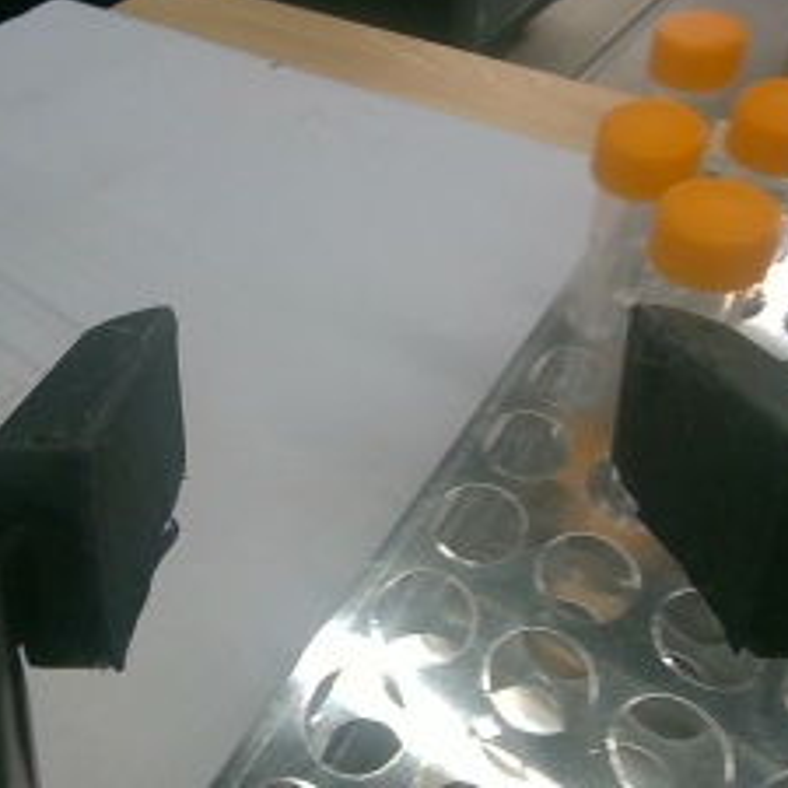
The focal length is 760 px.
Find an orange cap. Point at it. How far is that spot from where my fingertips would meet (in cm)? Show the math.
Where the fingertips would meet: at (406, 412), depth ≈ 11.2 cm
Orange cap: at (716, 236), depth ≈ 12.9 cm
Ahead = object depth − fingertip depth = 12.9 − 11.2 = 1.7 cm
Right of the fingertips ≈ 5.4 cm
Down from the fingertips ≈ -2.9 cm
Total distance = √(ahead² + right² + down²) = √(1.7² + 5.4² + (-2.9)²) = 6.4 cm
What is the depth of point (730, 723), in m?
0.129
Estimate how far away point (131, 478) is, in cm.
8.2
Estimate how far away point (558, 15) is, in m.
2.020
